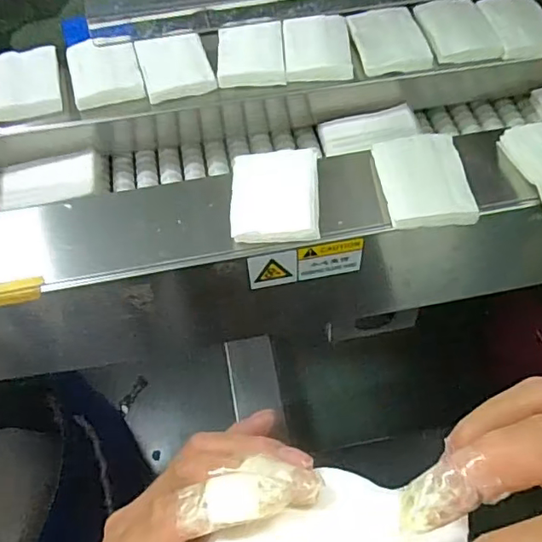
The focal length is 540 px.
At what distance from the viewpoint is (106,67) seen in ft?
1.91

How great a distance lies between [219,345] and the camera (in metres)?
1.29

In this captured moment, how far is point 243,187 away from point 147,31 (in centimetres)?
21.5

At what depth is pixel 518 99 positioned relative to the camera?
0.64 metres

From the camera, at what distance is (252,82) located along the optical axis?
58.3 cm

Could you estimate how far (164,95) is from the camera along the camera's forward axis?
1.860 feet

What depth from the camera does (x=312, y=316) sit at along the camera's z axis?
1281mm

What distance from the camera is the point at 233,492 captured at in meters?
0.22

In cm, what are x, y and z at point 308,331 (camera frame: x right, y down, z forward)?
(8.8, 14.3, 129.1)

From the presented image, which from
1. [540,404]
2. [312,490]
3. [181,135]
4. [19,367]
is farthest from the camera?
[19,367]

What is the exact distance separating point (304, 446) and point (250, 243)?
94.0 cm

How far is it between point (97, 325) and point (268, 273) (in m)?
0.77

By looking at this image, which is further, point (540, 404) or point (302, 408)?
point (302, 408)

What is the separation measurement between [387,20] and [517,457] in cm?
54.5

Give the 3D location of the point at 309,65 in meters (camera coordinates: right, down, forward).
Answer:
(0.042, -0.222, 0.586)

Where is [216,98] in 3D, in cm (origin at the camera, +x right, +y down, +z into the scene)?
(-6.0, -18.8, 59.1)

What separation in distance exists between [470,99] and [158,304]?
2.646 ft

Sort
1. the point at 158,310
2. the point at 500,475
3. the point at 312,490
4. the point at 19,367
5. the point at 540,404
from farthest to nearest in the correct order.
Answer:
the point at 158,310 → the point at 19,367 → the point at 312,490 → the point at 540,404 → the point at 500,475

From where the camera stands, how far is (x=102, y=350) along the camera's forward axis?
1.17m

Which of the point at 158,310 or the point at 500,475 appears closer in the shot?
the point at 500,475

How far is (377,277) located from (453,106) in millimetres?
593

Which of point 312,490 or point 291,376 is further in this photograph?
point 291,376

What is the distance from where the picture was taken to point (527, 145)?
48.8cm
